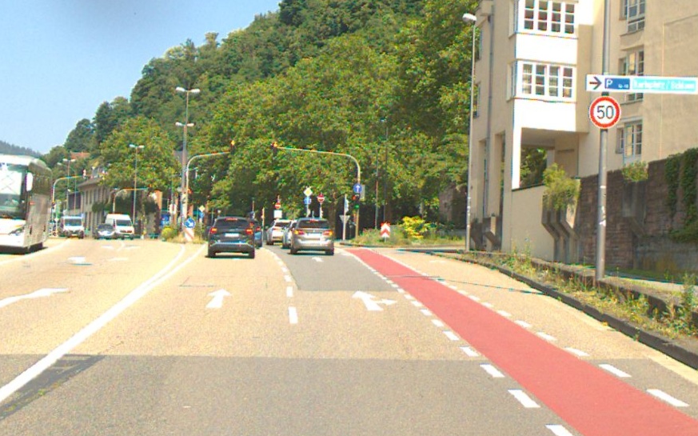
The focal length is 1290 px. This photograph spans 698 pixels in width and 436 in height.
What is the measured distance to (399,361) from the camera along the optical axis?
13.9m

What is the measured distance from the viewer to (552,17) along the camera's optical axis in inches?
2219

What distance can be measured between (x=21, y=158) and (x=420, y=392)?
143 feet

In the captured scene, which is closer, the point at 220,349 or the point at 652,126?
the point at 220,349

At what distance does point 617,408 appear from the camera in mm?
10497

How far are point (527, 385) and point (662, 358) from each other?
3.00 m

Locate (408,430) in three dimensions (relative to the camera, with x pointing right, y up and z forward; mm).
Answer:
(430, -1474, 9450)

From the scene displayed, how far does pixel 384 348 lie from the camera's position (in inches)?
598

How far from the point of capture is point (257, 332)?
55.5 feet

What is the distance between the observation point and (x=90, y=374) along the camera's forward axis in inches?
488

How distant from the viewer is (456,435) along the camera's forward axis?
928 cm

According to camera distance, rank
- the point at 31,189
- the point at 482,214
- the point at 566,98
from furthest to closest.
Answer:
1. the point at 482,214
2. the point at 566,98
3. the point at 31,189

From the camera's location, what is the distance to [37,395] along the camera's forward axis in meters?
10.9

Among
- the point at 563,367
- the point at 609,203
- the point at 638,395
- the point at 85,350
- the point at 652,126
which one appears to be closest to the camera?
the point at 638,395

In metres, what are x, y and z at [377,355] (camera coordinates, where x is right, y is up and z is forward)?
(0.32, -1.46, 14.41)

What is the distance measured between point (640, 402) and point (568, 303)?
1231cm

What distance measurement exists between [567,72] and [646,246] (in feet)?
76.5

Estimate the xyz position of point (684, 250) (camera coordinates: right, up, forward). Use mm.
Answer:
(8625, -802, 33247)

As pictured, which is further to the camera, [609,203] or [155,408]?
[609,203]

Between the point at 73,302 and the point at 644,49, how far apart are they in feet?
112

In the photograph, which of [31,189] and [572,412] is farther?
[31,189]

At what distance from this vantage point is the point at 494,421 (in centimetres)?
1004

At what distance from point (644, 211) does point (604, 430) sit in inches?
1175
